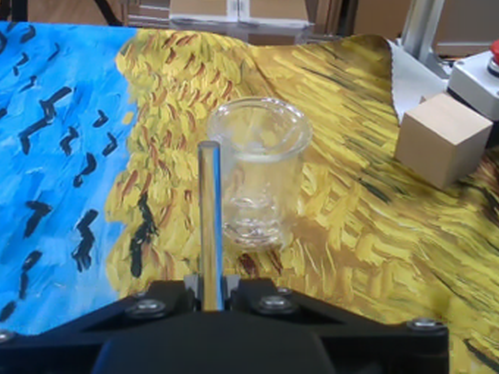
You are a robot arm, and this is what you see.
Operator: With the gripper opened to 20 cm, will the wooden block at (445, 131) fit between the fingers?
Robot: Yes.
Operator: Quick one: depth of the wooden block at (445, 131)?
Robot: 61.6 cm.
